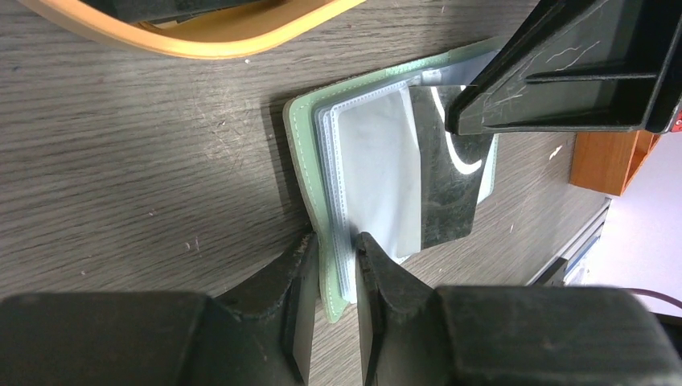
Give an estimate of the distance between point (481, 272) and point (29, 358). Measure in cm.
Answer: 30.6 cm
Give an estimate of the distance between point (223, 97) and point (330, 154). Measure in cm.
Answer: 4.2 cm
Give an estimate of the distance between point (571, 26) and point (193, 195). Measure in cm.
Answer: 15.7 cm
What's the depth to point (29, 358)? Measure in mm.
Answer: 30 mm
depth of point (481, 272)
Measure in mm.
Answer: 294 mm
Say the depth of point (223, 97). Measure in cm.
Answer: 10.9 cm
